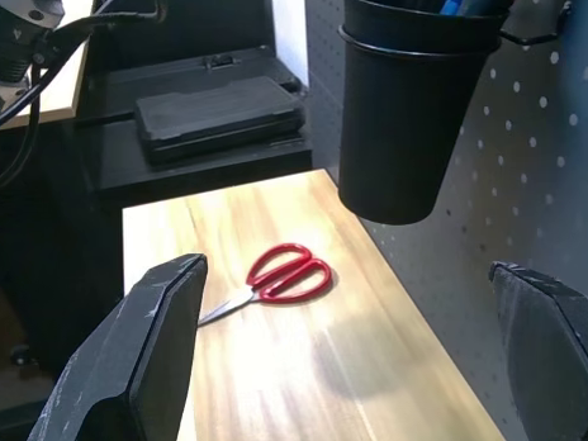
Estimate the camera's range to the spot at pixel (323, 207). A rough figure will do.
66 cm.
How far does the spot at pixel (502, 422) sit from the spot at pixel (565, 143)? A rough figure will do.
23 cm.
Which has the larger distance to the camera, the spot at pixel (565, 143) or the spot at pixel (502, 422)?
The spot at pixel (502, 422).
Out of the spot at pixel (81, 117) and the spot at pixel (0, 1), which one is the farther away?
The spot at pixel (81, 117).
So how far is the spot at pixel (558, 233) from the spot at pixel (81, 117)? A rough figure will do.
115 cm.
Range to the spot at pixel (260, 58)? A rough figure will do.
152 cm.
